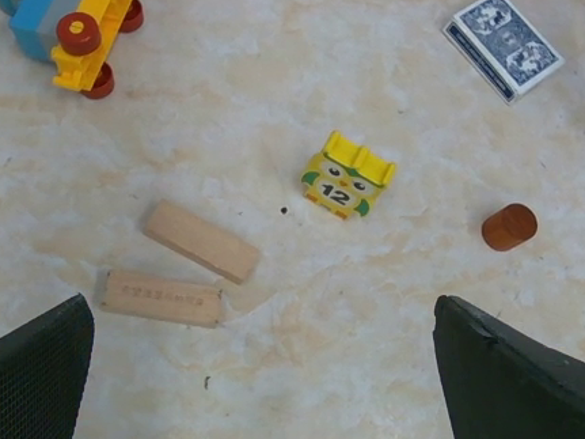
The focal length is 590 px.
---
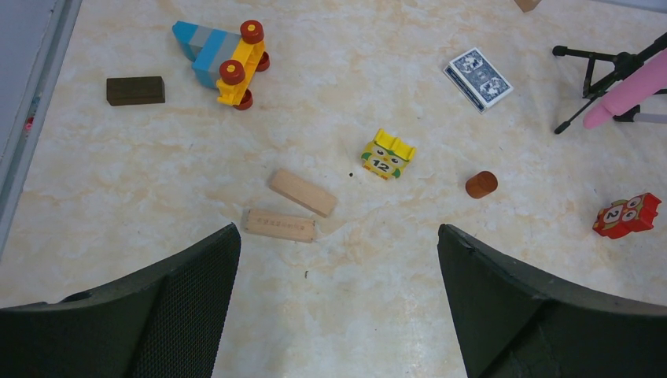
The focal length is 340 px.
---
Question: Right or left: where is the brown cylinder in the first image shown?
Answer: Right.

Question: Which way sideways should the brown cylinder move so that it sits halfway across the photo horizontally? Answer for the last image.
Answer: Left.

